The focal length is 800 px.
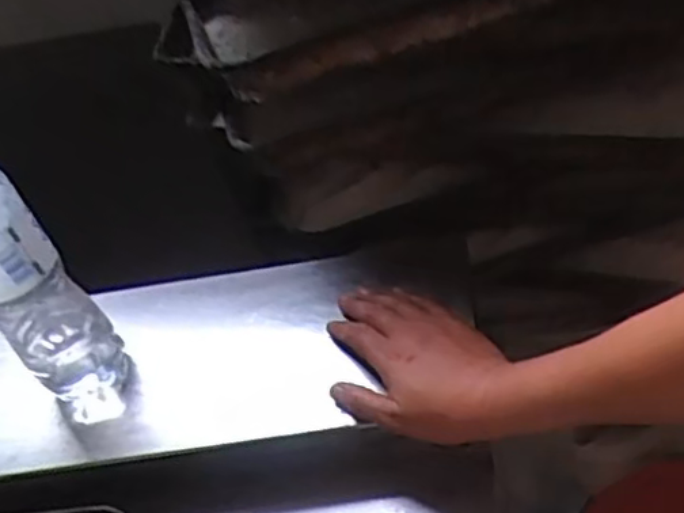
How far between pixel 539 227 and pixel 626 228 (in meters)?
0.094

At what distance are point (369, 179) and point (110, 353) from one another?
0.953ft

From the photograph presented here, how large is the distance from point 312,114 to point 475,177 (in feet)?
0.578

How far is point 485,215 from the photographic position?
82.3 centimetres

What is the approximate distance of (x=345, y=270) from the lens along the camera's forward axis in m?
0.668

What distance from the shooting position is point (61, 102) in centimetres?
123.4

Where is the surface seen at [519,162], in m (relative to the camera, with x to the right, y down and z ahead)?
(0.165, -0.088, 0.735)

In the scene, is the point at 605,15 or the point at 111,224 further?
the point at 111,224

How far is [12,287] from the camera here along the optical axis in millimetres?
542

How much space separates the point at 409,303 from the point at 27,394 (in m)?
0.335

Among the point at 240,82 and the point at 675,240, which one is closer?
the point at 240,82

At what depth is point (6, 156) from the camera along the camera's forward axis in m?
1.299

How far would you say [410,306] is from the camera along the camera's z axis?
59.3 centimetres

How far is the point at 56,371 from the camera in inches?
23.90

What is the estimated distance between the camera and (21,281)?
21.43 inches

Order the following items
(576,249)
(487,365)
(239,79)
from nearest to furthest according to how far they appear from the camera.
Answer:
(487,365), (239,79), (576,249)

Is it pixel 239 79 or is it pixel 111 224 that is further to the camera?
pixel 111 224

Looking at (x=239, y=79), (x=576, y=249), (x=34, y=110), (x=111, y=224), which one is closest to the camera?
(x=239, y=79)

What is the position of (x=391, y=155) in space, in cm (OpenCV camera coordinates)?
(4.8, -9.4, 75.5)

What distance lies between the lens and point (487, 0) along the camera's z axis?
63.8 cm

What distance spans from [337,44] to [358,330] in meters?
0.216

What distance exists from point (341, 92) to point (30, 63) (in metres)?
0.675

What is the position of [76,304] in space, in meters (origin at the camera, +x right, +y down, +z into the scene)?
(-0.192, 0.037, 0.623)
